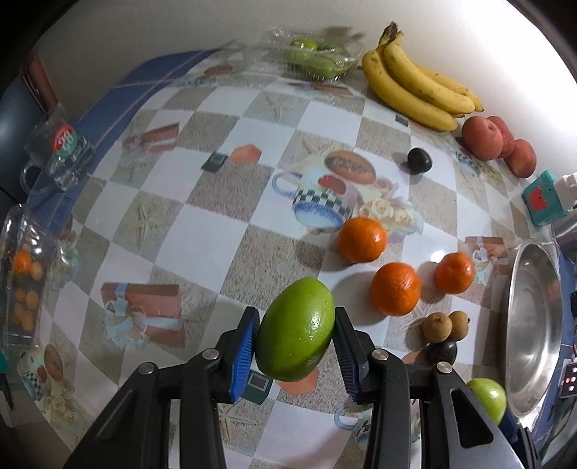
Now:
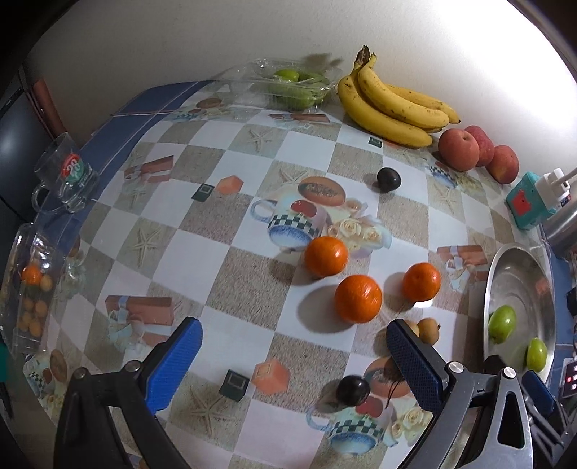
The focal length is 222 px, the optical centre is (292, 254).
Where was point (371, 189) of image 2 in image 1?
[401, 169]
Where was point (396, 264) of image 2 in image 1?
[428, 251]
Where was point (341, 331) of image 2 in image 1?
[374, 323]
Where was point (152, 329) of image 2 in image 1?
[156, 322]
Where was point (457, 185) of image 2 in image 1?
[480, 174]
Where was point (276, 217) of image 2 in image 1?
[302, 193]
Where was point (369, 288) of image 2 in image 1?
[411, 279]
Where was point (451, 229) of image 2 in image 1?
[477, 219]
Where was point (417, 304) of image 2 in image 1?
[446, 295]
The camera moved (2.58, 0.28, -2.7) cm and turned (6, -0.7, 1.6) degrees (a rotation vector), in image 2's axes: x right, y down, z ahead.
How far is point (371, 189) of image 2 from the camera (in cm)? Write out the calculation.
Same point in image 1: (401, 169)
Lens distortion: too large to triangulate
Estimated depth: about 24.3 cm
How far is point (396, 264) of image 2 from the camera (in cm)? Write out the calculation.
Same point in image 1: (428, 251)
Lens distortion: too large to triangulate
Estimated depth: about 20.6 cm
